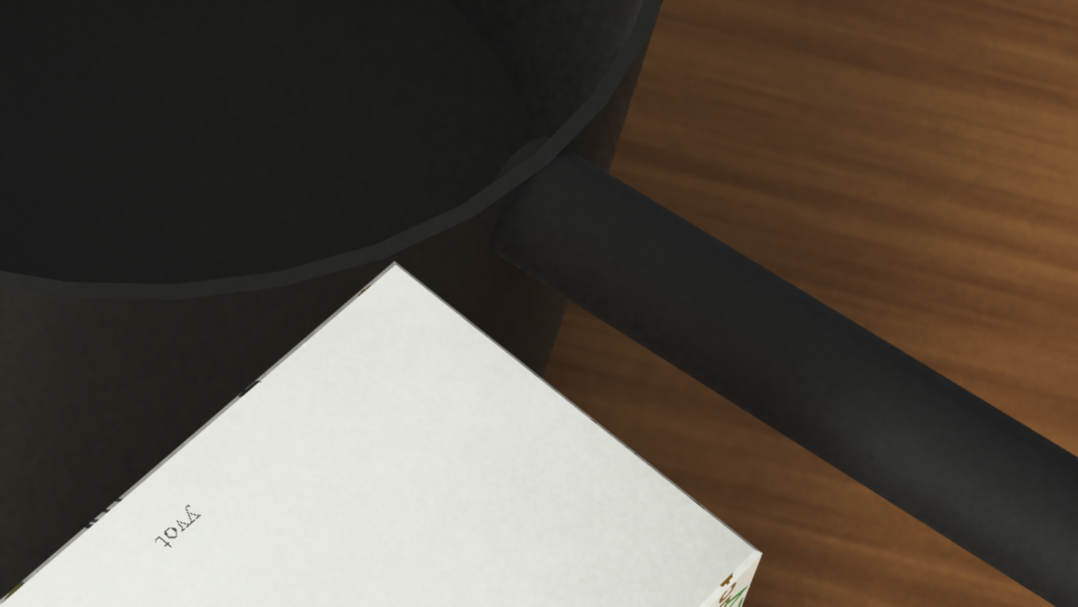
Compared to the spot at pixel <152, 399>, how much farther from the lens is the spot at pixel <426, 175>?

135 mm.

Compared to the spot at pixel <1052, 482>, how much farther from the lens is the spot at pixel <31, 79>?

178 mm.

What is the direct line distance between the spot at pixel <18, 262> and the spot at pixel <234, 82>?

65 mm.

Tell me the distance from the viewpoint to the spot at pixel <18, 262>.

653 mm.

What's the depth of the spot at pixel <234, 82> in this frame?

687 mm.

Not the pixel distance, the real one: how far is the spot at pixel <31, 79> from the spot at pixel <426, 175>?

85 mm.

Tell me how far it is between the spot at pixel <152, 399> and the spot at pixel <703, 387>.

155 mm.

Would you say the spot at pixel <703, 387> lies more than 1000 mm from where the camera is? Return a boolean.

False

